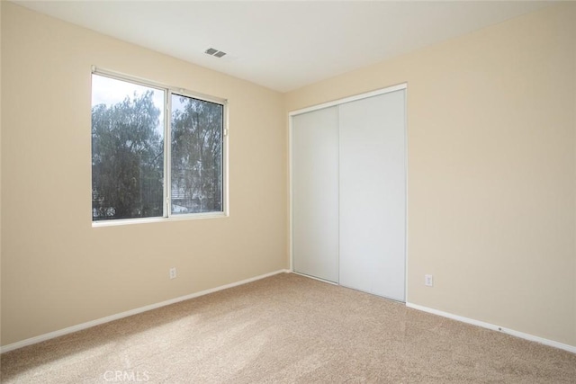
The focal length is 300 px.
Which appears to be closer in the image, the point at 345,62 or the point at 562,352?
the point at 562,352

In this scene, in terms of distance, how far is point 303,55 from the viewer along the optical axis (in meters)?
3.16

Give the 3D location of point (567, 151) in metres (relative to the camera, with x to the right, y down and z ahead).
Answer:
(2.11, -0.31, 2.24)

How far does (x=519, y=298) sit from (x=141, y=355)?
119 inches

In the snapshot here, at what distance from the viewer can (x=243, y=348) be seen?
2.27 meters

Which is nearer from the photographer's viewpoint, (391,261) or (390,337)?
(390,337)

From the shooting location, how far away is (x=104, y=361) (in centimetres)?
211

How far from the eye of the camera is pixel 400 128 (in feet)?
10.5

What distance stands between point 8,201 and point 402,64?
3735 mm

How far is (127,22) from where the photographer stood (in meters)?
2.52

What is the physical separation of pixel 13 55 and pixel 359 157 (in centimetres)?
329

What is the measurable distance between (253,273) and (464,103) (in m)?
3.12

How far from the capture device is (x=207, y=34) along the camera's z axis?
2.72 metres

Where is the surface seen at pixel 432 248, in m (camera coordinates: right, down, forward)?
(1.43, 0.56, 2.94)

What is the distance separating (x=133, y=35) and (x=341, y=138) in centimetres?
246

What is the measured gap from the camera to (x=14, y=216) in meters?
2.26

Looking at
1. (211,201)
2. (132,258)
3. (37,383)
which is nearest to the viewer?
(37,383)

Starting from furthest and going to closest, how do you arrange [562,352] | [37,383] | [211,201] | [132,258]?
[211,201]
[132,258]
[562,352]
[37,383]

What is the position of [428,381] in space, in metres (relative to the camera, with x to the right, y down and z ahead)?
(0.89, 1.20, 1.87)

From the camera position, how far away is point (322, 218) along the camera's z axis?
4.01 m

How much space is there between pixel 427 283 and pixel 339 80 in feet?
8.34

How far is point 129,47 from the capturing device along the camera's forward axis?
9.41 ft

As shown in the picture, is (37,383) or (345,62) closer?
(37,383)
